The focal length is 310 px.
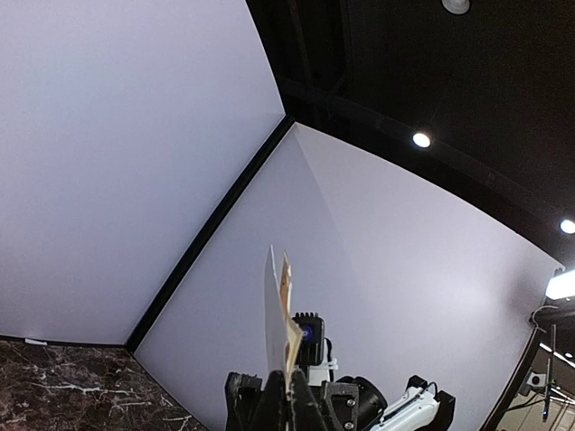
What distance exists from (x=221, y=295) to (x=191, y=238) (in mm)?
205

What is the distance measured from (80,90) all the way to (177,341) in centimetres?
74.9

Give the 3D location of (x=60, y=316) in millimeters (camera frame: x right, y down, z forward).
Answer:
(-549, 245, 583)

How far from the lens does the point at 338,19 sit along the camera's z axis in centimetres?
230.0

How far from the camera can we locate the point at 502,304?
68.8cm

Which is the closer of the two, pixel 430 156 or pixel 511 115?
pixel 511 115

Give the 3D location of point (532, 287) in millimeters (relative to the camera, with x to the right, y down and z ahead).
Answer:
(700, 203, 676)

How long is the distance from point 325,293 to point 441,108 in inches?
87.42

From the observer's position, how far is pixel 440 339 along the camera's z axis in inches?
27.70

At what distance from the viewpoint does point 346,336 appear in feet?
2.517

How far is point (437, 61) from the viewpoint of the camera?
1.996 m

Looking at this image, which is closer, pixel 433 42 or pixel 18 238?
pixel 18 238

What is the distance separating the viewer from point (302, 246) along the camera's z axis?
88.9 cm

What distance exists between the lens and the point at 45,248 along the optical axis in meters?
0.495

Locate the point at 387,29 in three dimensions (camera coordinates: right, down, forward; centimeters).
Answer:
(79.1, -145.8, 205.3)

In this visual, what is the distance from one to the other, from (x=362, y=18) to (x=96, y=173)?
7.688ft

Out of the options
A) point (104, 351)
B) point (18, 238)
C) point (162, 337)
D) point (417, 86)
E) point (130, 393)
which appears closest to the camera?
point (18, 238)

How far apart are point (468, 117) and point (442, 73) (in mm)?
435

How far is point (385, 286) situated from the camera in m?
0.792

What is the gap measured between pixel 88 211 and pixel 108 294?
0.270 m

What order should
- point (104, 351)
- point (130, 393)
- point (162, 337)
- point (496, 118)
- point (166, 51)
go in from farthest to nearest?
point (496, 118)
point (162, 337)
point (104, 351)
point (130, 393)
point (166, 51)

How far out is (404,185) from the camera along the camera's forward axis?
2.887 ft

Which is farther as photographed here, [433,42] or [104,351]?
[433,42]
